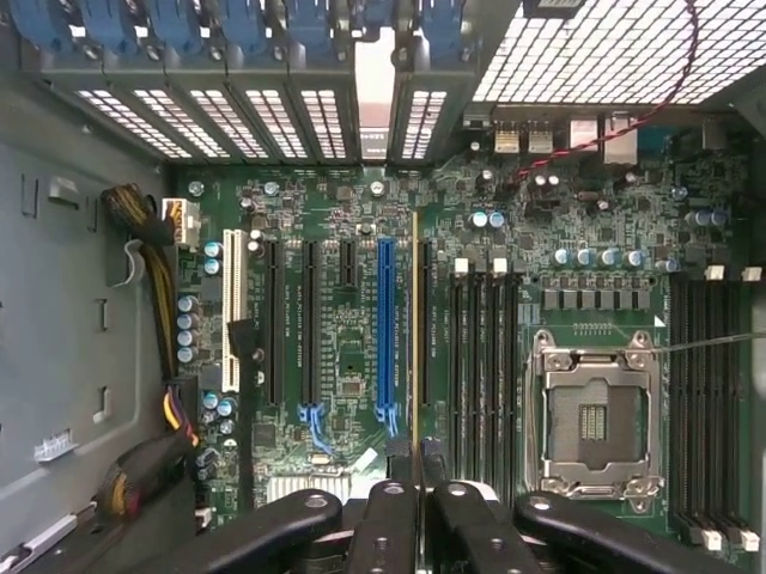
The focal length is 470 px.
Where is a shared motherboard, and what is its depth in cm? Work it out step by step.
Pixel: (476, 310)
Edge pixels: (199, 379), (736, 346)
Span in the image = √((736 - 199)² + (379 - 346)²) = 538 px
Physical span ≈ 30.1 cm
Distance from the camera = focal length · physical span / span in the image = 470 · 30.1 / 538 = 26.3 cm
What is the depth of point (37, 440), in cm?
16.5
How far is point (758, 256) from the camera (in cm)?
26.6
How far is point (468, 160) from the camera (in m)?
0.265
